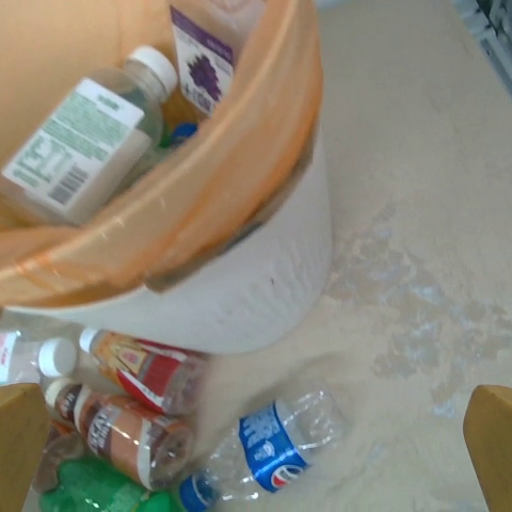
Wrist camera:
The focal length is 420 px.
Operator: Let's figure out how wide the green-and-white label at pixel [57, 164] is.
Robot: 5.1 cm.
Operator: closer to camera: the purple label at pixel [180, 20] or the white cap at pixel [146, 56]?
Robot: The purple label.
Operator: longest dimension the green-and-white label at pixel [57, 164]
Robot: 9.3 cm.
